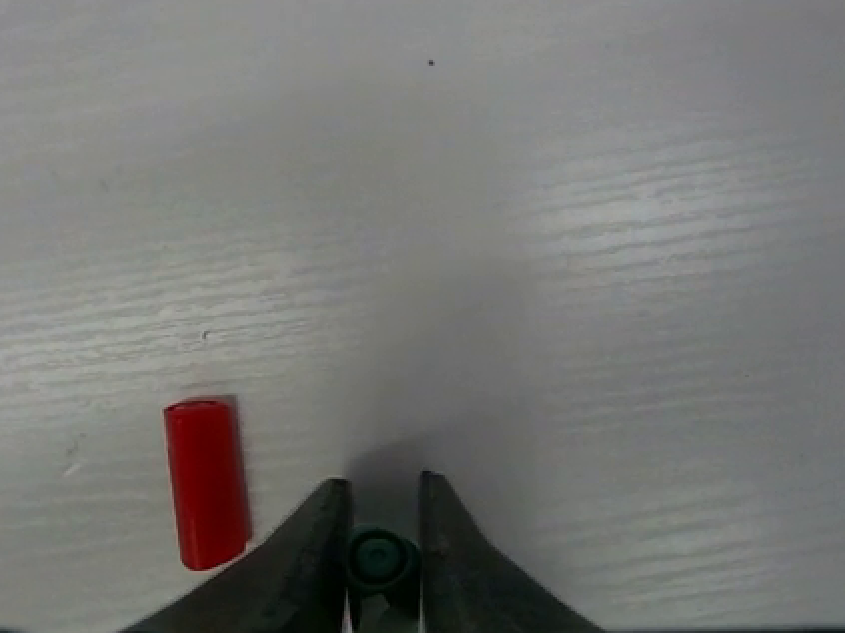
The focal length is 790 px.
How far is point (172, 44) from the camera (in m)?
0.140
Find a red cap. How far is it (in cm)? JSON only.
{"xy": [204, 466], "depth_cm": 14.8}
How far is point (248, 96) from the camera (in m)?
0.141
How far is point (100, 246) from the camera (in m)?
0.147
